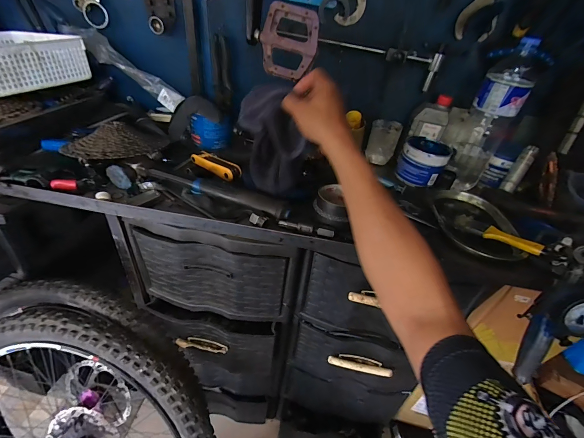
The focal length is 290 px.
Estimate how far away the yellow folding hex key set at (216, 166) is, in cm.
64.3
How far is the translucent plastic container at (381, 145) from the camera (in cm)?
75.5
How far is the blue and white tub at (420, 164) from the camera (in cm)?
70.9
